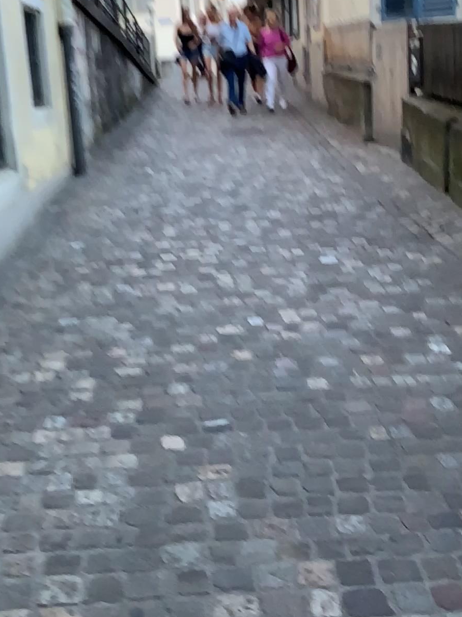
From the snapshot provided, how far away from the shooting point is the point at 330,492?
2.52 meters

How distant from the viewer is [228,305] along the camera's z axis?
4.19 meters

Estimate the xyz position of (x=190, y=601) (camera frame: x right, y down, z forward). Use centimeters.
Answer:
(-10, 71, 208)

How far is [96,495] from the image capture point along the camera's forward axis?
254cm

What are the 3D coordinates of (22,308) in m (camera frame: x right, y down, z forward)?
(-1.06, 0.00, 4.25)

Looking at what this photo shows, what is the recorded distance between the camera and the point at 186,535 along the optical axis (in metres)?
2.34

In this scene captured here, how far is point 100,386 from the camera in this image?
329 cm

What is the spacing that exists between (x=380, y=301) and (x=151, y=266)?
56.8 inches

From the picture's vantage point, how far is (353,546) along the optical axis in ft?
7.41

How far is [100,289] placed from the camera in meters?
4.51

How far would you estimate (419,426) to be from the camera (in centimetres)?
291

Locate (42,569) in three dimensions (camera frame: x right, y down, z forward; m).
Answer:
(-0.49, 0.67, 2.22)

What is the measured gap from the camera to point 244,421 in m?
2.97
